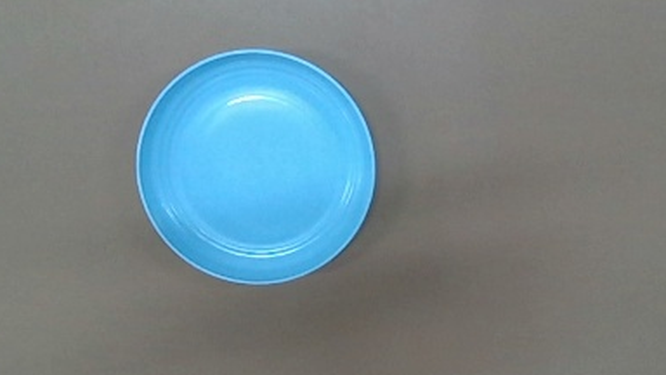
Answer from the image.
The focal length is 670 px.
Input: the blue plate how wide
Output: Roughly 197 millimetres.
Input: Camera distance of the blue plate?
Output: About 574 millimetres.
